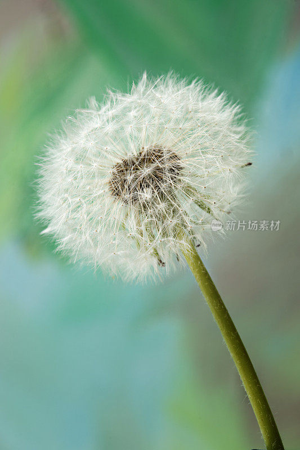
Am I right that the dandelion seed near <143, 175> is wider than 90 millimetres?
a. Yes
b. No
b
